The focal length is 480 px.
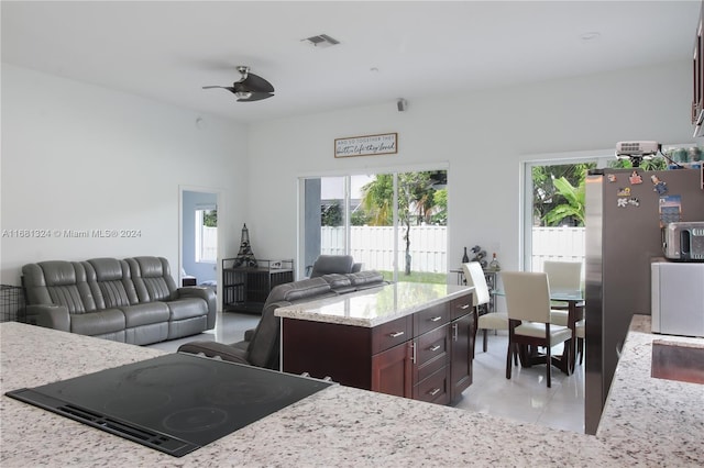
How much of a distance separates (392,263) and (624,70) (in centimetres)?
385

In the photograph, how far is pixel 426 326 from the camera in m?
3.17

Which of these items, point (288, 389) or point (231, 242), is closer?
point (288, 389)

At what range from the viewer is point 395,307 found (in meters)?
2.92

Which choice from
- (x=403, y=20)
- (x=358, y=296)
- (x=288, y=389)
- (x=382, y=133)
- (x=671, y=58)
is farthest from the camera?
(x=382, y=133)

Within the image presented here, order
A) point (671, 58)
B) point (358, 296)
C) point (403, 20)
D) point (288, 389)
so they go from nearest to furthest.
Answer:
1. point (288, 389)
2. point (358, 296)
3. point (403, 20)
4. point (671, 58)

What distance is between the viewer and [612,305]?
2777 mm

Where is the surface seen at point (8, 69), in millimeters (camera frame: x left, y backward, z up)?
(3850, -5410, 1842)

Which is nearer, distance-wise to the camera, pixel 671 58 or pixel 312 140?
pixel 671 58

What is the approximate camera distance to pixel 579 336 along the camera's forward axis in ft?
14.8

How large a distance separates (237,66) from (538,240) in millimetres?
4271

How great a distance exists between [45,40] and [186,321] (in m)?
3.40

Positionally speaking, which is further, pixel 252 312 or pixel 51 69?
pixel 252 312

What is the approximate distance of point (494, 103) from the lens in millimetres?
6352

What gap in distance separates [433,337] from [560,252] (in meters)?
3.52

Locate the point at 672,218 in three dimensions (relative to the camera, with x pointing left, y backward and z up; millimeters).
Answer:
(-1750, -2637, 87)

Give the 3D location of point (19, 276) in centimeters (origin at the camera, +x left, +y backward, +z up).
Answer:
(378, -548, -48)

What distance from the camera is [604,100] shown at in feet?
18.7

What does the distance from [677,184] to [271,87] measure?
402cm

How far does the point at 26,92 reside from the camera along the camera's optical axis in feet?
18.3

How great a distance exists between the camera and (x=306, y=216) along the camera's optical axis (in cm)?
816

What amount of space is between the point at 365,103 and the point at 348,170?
3.47 feet

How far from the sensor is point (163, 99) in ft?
22.7
